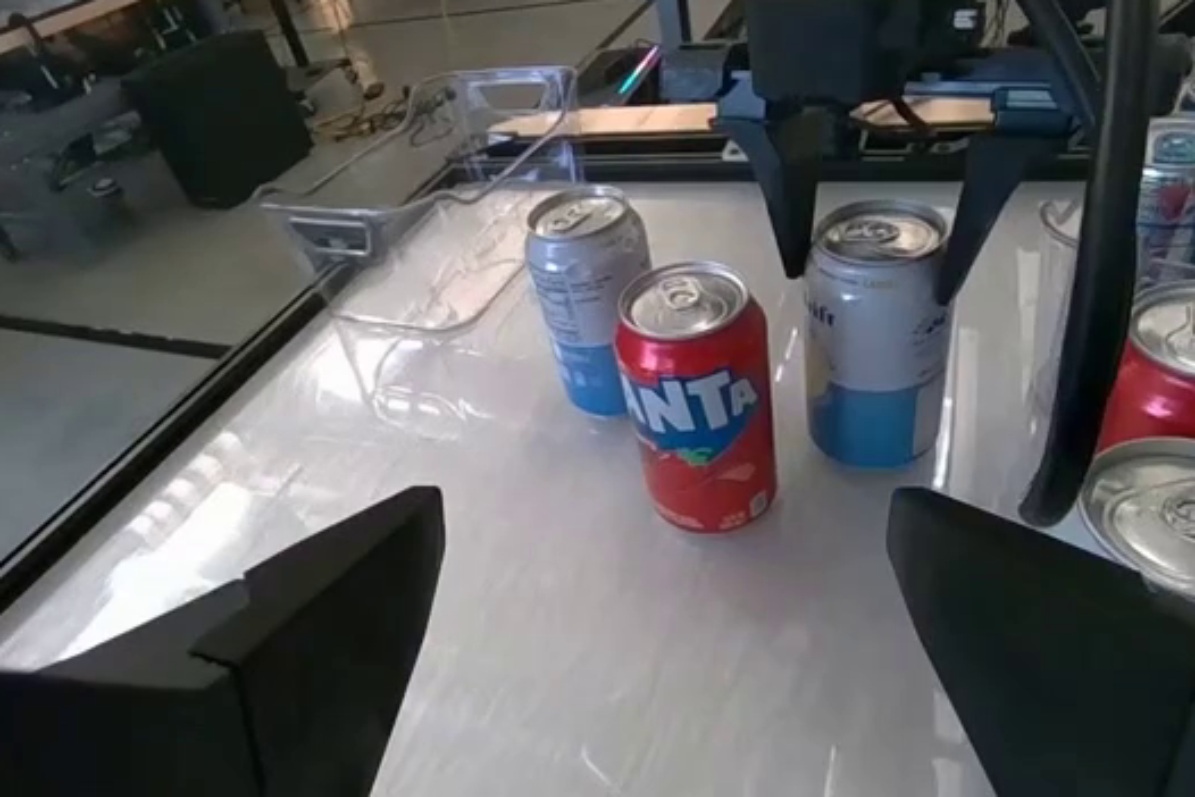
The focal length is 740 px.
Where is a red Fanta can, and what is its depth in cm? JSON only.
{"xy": [700, 400], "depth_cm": 29.5}
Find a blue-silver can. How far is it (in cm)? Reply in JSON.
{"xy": [587, 298], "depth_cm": 38.5}
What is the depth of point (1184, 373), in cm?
22.3
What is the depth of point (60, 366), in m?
2.485
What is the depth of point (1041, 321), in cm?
42.7
